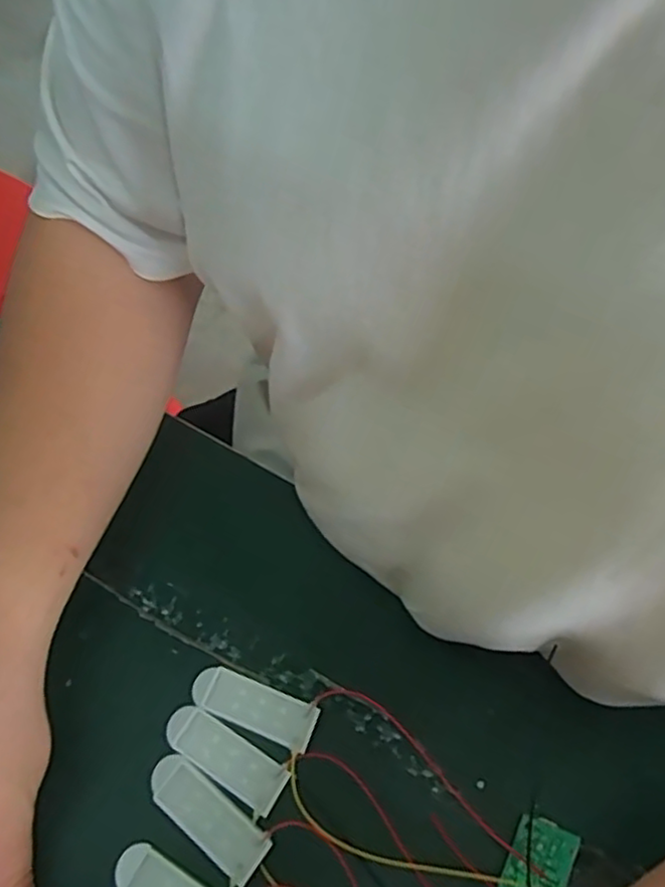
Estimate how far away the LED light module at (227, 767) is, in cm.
29.0
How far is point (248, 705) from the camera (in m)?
0.300
